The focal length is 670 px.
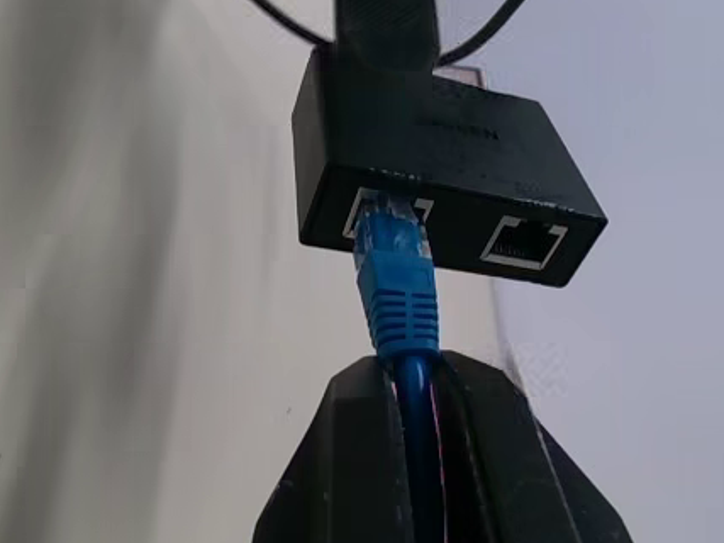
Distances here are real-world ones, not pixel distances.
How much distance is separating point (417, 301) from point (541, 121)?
94 millimetres

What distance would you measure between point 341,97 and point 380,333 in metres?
0.065

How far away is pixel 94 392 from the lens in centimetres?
17.9

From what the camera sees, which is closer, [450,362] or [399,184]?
[450,362]

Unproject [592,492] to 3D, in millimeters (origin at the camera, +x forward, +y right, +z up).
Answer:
(69, 24, -23)

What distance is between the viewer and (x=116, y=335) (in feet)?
0.639

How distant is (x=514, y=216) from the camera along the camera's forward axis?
13.6cm

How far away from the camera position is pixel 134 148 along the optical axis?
0.233m

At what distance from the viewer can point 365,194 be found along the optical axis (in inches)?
5.10

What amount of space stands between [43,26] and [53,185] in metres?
0.055

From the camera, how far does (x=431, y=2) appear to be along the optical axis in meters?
0.186

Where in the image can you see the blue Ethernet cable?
(400, 291)

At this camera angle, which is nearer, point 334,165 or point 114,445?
point 334,165

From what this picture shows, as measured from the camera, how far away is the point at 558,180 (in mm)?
148

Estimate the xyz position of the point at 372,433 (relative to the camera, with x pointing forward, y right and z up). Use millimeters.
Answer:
(71, 1, -17)

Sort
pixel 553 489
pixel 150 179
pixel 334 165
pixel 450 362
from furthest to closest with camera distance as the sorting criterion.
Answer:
pixel 150 179
pixel 334 165
pixel 450 362
pixel 553 489

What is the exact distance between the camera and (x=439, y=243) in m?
0.138
